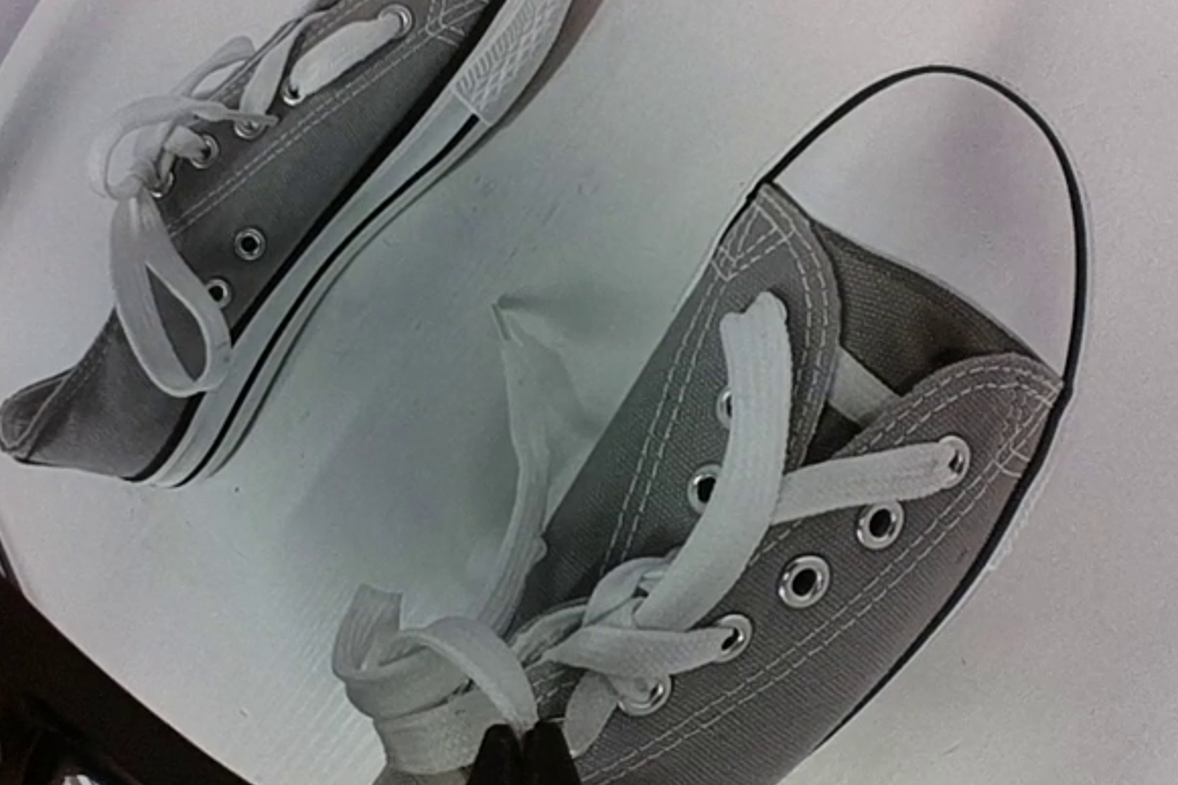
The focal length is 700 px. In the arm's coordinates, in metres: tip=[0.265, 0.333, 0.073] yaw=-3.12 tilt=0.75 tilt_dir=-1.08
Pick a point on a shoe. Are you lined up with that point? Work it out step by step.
Shoe: pixel (260, 179)
Going straight down, the gripper lands at: (579, 717)
Gap right in the picture ≈ -0.093 m
Gap up in the picture ≈ 0.126 m
Picture right, in the arm's axes = (cos(yaw), sin(yaw)) = (cos(-3.12), sin(-3.12)) = (-1.000, -0.022)
Picture up, in the arm's axes = (-sin(yaw), cos(yaw)) = (0.022, -1.000)
Move = gap right × picture right + gap up × picture up = -0.093 × (-1.000, -0.022) + 0.126 × (0.022, -1.000) = (0.096, -0.124) m
Goal = tip + move = (0.265, 0.333) + (0.096, -0.124) = (0.361, 0.209) m
Distance to move = √(0.096² + (-0.124)²) = 0.157 m
Lined up (within 0.02 m)? 0.157 ≥ 0.02, so no
